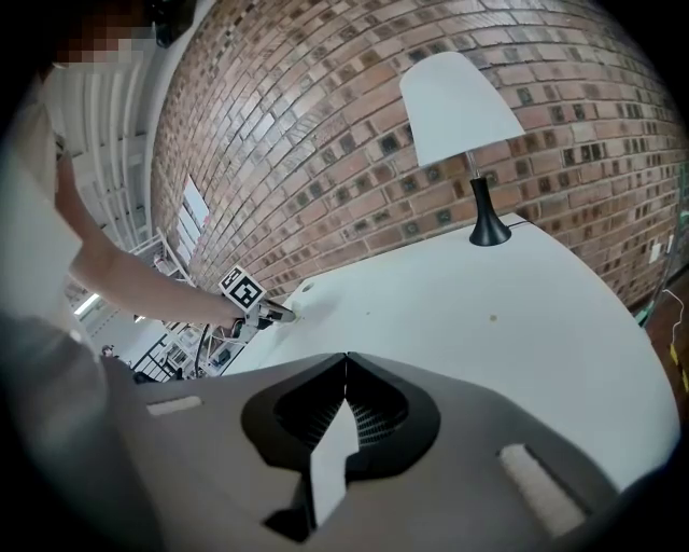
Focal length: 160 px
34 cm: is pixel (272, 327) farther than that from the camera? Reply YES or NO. YES
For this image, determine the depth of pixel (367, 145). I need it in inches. 14.6 in
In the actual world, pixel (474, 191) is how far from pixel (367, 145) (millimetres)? 294 mm
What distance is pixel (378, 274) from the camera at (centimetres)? 43.0 cm
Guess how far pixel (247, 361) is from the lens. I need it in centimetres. 37.9 cm
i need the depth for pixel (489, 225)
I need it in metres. 0.270 m
